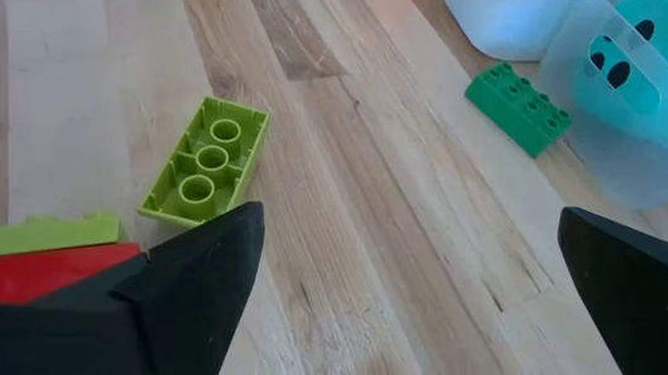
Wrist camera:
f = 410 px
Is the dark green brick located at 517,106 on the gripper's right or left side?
Right
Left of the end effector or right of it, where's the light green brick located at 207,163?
Left
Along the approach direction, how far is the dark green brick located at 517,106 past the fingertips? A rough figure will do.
16 centimeters
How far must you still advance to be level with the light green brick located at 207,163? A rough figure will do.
7 centimeters
